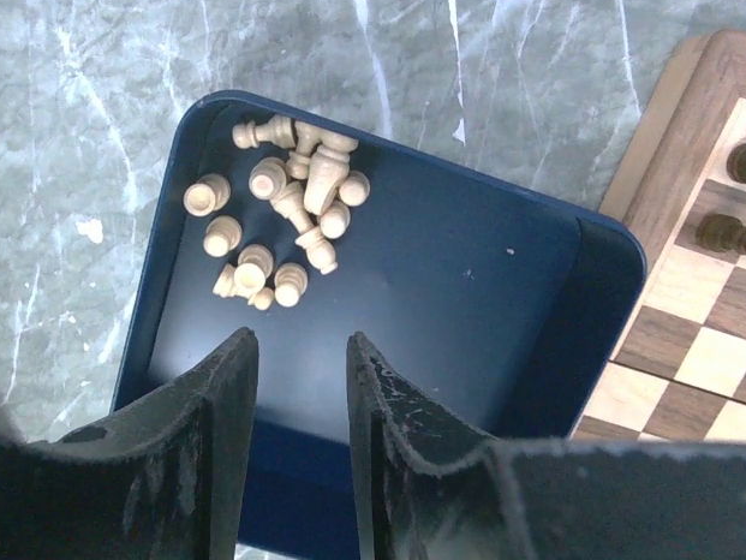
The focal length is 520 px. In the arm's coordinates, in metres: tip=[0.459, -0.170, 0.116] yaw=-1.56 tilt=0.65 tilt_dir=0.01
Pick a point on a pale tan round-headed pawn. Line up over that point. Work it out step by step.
Pale tan round-headed pawn: pixel (291, 276)
Going straight down, the gripper lands at: (310, 267)
Gap right in the picture ≈ -0.009 m
Gap up in the picture ≈ -0.005 m
Picture right, in the arm's axes = (cos(yaw), sin(yaw)) = (cos(-1.56), sin(-1.56)) = (0.011, -1.000)
Picture up, in the arm's axes = (-sin(yaw), cos(yaw)) = (1.000, 0.011)
Move = gap right · picture right + gap up · picture up = -0.009 · (0.011, -1.000) + (-0.005) · (1.000, 0.011) = (-0.005, 0.009) m
Goal = tip + move = (0.459, -0.170) + (-0.005, 0.009) = (0.454, -0.161) m
Distance to move = √((-0.005)² + 0.009²) = 0.010 m
Already lined up (within 0.02 m)? 0.010 < 0.02, so yes
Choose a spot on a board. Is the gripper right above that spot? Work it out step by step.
Board: pixel (718, 373)
Going straight down, the gripper lands at: (310, 267)
Gap right in the picture ≈ 0.191 m
Gap up in the picture ≈ -0.047 m
Picture right, in the arm's axes = (cos(yaw), sin(yaw)) = (cos(-1.56), sin(-1.56)) = (0.011, -1.000)
Picture up, in the arm's axes = (-sin(yaw), cos(yaw)) = (1.000, 0.011)
Move = gap right · picture right + gap up · picture up = 0.191 · (0.011, -1.000) + (-0.047) · (1.000, 0.011) = (-0.045, -0.192) m
Goal = tip + move = (0.459, -0.170) + (-0.045, -0.192) = (0.414, -0.362) m
Distance to move = √((-0.045)² + (-0.192)²) = 0.197 m
Lined up (within 0.02 m)? 0.197 ≥ 0.02, so no
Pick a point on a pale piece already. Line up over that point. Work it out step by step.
Pale piece already: pixel (206, 196)
Going straight down, the gripper lands at: (310, 267)
Gap right in the picture ≈ -0.044 m
Gap up in the picture ≈ 0.032 m
Picture right, in the arm's axes = (cos(yaw), sin(yaw)) = (cos(-1.56), sin(-1.56)) = (0.011, -1.000)
Picture up, in the arm's axes = (-sin(yaw), cos(yaw)) = (1.000, 0.011)
Move = gap right · picture right + gap up · picture up = -0.044 · (0.011, -1.000) + 0.032 · (1.000, 0.011) = (0.032, 0.044) m
Goal = tip + move = (0.459, -0.170) + (0.032, 0.044) = (0.491, -0.126) m
Distance to move = √(0.032² + 0.044²) = 0.054 m
Already lined up (within 0.02 m)? 0.054 ≥ 0.02, so no
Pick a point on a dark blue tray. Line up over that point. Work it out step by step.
Dark blue tray: pixel (484, 280)
Going straight down, the gripper lands at: (310, 267)
Gap right in the picture ≈ 0.084 m
Gap up in the picture ≈ -0.009 m
Picture right, in the arm's axes = (cos(yaw), sin(yaw)) = (cos(-1.56), sin(-1.56)) = (0.011, -1.000)
Picture up, in the arm's axes = (-sin(yaw), cos(yaw)) = (1.000, 0.011)
Move = gap right · picture right + gap up · picture up = 0.084 · (0.011, -1.000) + (-0.009) · (1.000, 0.011) = (-0.008, -0.084) m
Goal = tip + move = (0.459, -0.170) + (-0.008, -0.084) = (0.451, -0.254) m
Distance to move = √((-0.008)² + (-0.084)²) = 0.084 m
Already lined up (within 0.02 m)? 0.084 ≥ 0.02, so no
